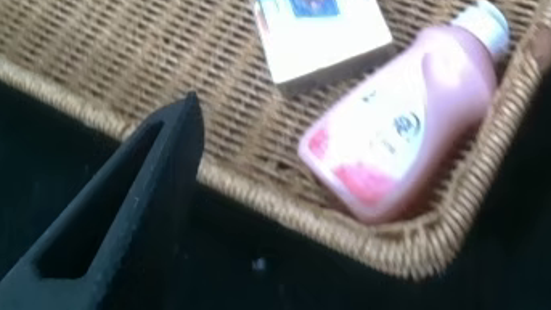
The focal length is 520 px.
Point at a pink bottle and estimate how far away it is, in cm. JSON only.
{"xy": [379, 142], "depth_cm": 21.4}
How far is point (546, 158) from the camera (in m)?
0.24
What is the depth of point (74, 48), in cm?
29.5
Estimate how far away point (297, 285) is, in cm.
24.1
